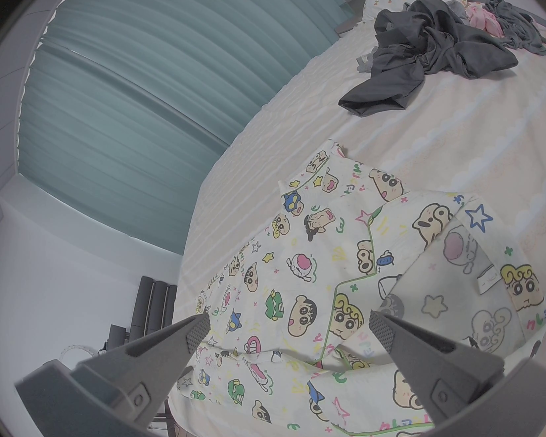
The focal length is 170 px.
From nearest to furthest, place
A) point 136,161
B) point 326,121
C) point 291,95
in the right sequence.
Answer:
1. point 326,121
2. point 291,95
3. point 136,161

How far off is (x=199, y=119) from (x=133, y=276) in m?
1.85

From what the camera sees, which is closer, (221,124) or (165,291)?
(221,124)

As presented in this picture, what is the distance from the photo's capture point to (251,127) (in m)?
0.93

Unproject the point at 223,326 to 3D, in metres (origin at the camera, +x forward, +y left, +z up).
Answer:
(0.313, 0.108, -0.224)

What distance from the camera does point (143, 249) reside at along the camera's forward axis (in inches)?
74.49

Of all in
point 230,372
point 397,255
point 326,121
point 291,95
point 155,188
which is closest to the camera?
point 397,255

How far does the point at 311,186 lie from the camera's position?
300mm

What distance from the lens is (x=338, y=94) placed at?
0.38 m

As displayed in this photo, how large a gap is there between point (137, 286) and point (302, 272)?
7.553 feet

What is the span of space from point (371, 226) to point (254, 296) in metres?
0.23

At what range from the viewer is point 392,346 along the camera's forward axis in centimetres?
5.8

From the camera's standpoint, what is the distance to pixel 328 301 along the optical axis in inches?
7.03

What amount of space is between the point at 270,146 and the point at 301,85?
0.40m

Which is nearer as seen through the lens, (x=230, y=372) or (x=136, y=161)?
(x=230, y=372)

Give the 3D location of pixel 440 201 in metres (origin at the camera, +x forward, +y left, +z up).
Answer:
(0.118, -0.156, 0.019)

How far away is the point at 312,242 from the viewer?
23.7cm

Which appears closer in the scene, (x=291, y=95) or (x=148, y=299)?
(x=291, y=95)

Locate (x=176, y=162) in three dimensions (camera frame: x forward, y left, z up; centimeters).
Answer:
(142.6, 88.3, 51.8)

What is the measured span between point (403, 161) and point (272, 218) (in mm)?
252

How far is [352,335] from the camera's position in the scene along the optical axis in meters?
0.14

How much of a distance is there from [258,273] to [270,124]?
633 millimetres

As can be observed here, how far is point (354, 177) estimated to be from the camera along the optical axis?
0.687 feet
